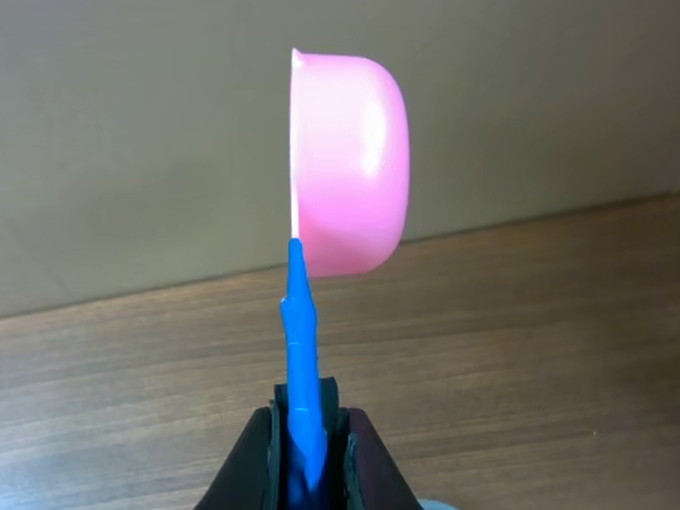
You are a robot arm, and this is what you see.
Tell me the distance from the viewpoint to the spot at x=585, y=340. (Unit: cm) roughly 51.1 centimeters
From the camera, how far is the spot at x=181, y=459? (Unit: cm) roughly 45.2 centimeters
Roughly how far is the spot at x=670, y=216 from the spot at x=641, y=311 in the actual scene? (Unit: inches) roughly 6.1 inches
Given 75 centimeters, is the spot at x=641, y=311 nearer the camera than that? yes
